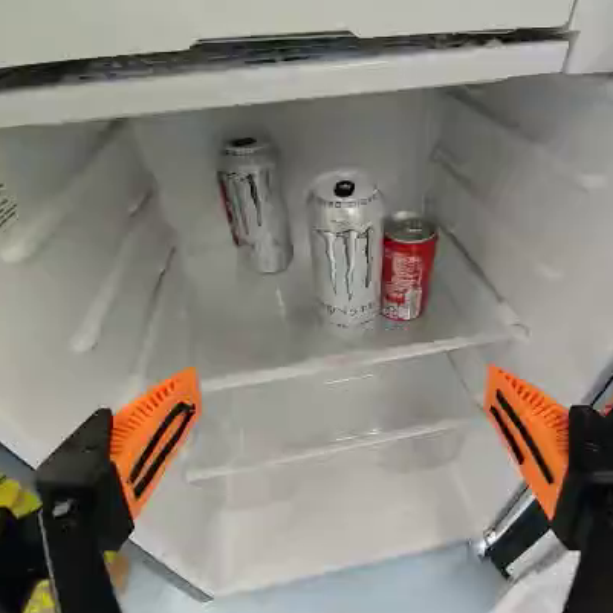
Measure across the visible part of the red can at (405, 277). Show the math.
Actual span ~ 11.2 cm
Edges: (400, 322), (413, 212)
Span in the image = sqrt((413 - 400)**2 + (322 - 212)**2) = 111 px
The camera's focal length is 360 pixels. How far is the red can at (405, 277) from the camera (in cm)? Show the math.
Distance from the camera = focal length * actual span / span in the image = 360 * 11.2 / 111 = 36.3 cm
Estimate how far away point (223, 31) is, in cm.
17.1
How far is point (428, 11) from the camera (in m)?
0.183
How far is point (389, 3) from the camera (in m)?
0.177
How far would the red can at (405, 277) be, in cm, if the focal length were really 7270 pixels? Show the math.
Distance from the camera = focal length * actual span / span in the image = 7270 * 11.2 / 111 = 733.5 cm
